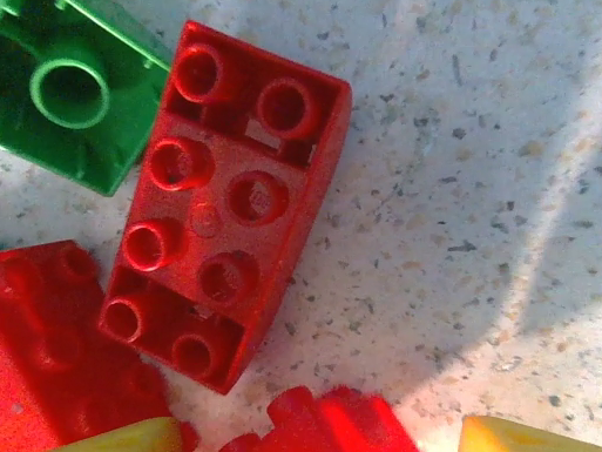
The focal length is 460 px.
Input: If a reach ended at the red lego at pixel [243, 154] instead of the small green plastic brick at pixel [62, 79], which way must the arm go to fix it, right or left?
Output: Left.
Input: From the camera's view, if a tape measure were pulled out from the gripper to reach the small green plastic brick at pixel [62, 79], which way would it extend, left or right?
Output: Left.
